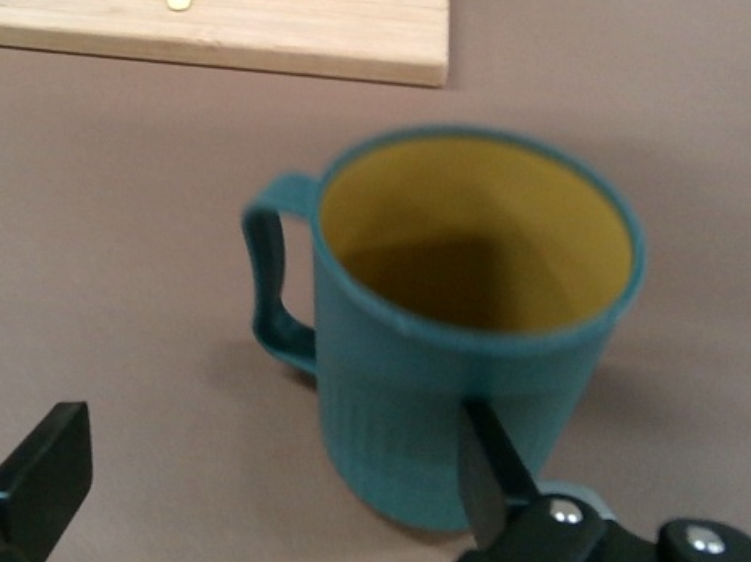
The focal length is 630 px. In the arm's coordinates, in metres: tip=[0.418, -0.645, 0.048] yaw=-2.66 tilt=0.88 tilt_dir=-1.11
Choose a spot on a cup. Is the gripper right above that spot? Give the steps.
Cup: at (480, 260)
Spot straight below the gripper: (280, 512)
Gap right in the image ≈ 0.063 m
Gap up in the image ≈ 0.053 m
Image right, in the arm's axes = (cos(yaw), sin(yaw)) = (cos(-2.66), sin(-2.66)) = (-0.886, -0.463)
Image up, in the arm's axes = (-sin(yaw), cos(yaw)) = (0.463, -0.886)
Move = gap right · image right + gap up · image up = 0.063 · (-0.886, -0.463) + 0.053 · (0.463, -0.886) = (-0.031, -0.076) m
Goal = tip + move = (0.418, -0.645) + (-0.031, -0.076) = (0.387, -0.721) m
Length of the move = √((-0.031)² + (-0.076)²) = 0.082 m
Lined up (within 0.02 m)? 0.082 ≥ 0.02, so no
